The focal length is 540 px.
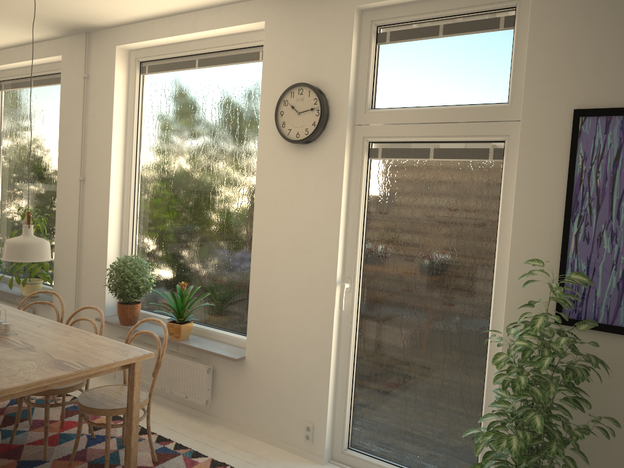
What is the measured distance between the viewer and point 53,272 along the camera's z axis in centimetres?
524

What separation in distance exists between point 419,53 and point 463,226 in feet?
3.30

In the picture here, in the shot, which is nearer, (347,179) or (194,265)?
(347,179)

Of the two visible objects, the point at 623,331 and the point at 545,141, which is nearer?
the point at 623,331

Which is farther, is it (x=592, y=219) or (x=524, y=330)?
(x=592, y=219)

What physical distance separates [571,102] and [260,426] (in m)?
2.67

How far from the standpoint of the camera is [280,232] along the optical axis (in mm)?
3467

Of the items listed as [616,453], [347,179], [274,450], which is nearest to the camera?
[616,453]

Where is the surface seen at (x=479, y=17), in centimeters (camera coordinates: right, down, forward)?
(89, -112, 286)

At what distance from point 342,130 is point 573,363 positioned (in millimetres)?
1737

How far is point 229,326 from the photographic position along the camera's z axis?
3.96 meters

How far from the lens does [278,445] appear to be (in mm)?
3484

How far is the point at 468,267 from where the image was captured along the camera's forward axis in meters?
2.91

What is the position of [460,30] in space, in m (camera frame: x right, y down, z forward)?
(0.80, -1.08, 2.92)

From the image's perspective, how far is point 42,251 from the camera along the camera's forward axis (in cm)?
266

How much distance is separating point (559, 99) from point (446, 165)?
0.66 meters

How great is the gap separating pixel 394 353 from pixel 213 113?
2178 millimetres

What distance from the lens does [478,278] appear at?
2875mm

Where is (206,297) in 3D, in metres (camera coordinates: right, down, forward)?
(-0.79, 0.51, 4.08)

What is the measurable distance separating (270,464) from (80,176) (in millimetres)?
2897

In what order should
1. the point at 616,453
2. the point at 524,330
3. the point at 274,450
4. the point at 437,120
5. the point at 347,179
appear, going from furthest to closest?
1. the point at 274,450
2. the point at 347,179
3. the point at 437,120
4. the point at 616,453
5. the point at 524,330

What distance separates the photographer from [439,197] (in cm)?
299

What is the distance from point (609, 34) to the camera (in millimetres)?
2418
